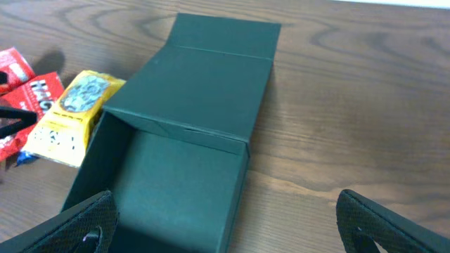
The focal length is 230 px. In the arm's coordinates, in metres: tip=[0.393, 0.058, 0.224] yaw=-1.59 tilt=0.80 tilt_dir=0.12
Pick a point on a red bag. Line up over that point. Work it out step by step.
Red bag: at (33, 98)
Spot straight below the gripper: (248, 211)
Gap right in the image ~ -0.342 m
Gap up in the image ~ 0.171 m
Image right, in the arm's axes = (cos(yaw), sin(yaw)) = (cos(-1.59), sin(-1.59)) = (-0.019, -1.000)
Image up, in the arm's axes = (-sin(yaw), cos(yaw)) = (1.000, -0.019)
Move = gap right * image right + gap up * image up = -0.342 * (-0.019, -1.000) + 0.171 * (1.000, -0.019) = (0.177, 0.339) m
New position = tip + move = (0.393, 0.058) + (0.177, 0.339) = (0.570, 0.397) m
Length of the move = sqrt(0.177**2 + 0.339**2) = 0.382 m
Lined up before the move (within 0.02 m)? 0.382 >= 0.02, so no
